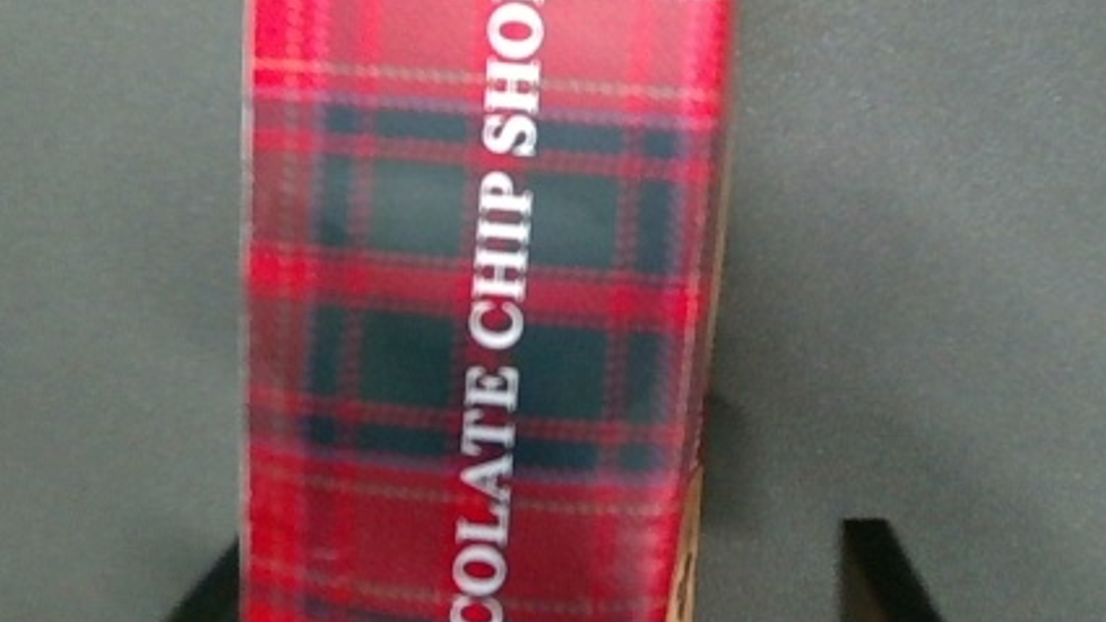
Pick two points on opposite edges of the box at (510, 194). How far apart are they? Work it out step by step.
True span ≈ 4.0 cm
Edges: (247, 189), (721, 199)
Span in pixels = √((721 - 247)² + (199 - 189)²) = 474 px
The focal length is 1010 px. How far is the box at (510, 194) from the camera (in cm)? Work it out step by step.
Depth = focal length × true span / span in pixels = 1010 × 4.0 / 474 = 8.5 cm
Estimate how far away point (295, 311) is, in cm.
8.7
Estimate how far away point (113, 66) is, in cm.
17.0
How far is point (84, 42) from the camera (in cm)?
17.0
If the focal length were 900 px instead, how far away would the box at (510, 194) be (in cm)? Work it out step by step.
Depth = focal length × true span / span in pixels = 900 × 4.0 / 474 = 7.6 cm
